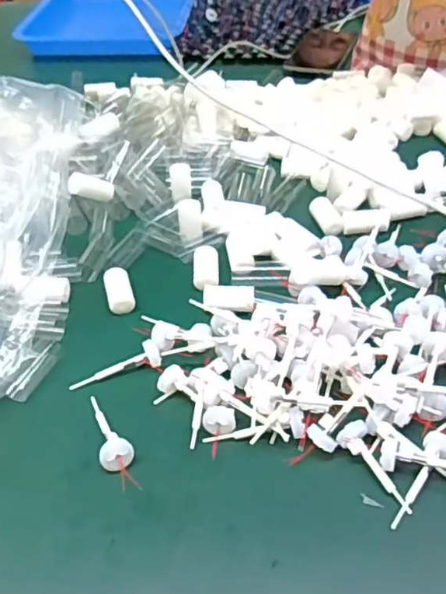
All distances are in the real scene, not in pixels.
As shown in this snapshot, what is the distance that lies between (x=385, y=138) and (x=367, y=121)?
1.24 inches

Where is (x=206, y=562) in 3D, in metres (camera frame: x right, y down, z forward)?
(-0.009, 0.149, 0.327)

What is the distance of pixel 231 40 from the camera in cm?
94.6

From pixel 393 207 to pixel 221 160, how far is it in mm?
182

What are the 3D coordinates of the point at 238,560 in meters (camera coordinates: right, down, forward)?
(0.009, 0.147, 0.327)

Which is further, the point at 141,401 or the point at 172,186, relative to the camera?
the point at 172,186

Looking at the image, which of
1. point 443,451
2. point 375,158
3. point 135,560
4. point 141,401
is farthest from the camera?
point 375,158

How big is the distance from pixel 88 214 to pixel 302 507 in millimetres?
366

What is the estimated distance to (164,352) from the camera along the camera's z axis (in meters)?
0.443

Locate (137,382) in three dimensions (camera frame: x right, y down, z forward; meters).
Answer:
(-0.062, 0.063, 0.435)

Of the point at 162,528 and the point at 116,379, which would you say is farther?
the point at 116,379

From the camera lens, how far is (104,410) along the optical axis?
1.359 feet

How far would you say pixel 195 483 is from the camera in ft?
1.198

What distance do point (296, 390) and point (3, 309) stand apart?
0.217 metres

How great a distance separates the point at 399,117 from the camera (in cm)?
71.7

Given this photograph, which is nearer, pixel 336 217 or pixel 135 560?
pixel 135 560

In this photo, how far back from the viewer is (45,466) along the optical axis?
38.1 centimetres

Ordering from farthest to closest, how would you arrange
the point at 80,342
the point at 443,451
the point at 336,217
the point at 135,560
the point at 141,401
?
1. the point at 336,217
2. the point at 80,342
3. the point at 141,401
4. the point at 443,451
5. the point at 135,560

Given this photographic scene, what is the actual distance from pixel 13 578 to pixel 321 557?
0.172 metres

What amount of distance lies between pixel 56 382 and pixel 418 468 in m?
0.258

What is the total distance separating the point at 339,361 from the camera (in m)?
0.387

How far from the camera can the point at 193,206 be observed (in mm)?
561

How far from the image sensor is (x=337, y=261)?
516 millimetres
